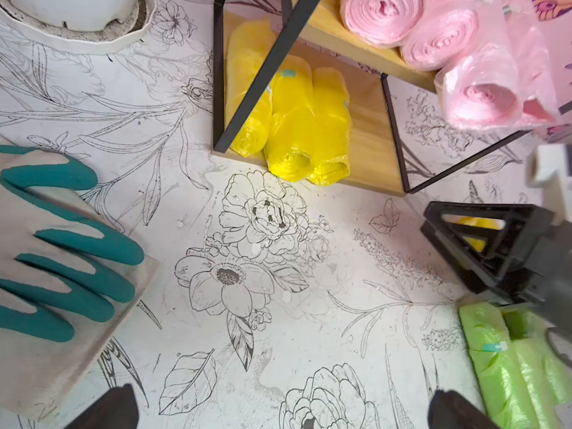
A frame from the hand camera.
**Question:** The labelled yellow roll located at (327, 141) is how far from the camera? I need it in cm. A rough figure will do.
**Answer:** 36 cm

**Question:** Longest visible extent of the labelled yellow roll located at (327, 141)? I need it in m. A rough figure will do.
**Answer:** 0.15 m

